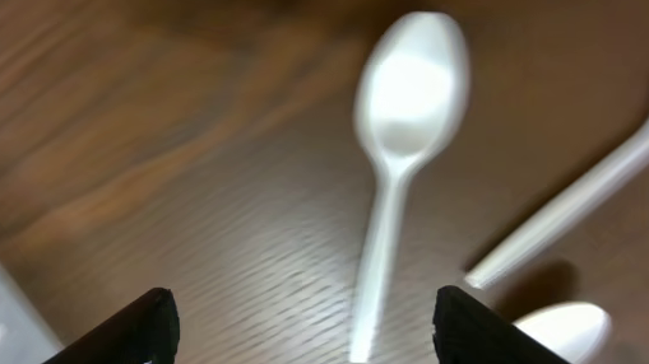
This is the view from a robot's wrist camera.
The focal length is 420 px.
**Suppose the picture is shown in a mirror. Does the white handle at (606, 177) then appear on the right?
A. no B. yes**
A

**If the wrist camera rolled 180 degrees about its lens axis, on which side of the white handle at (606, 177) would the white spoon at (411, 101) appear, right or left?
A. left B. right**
B

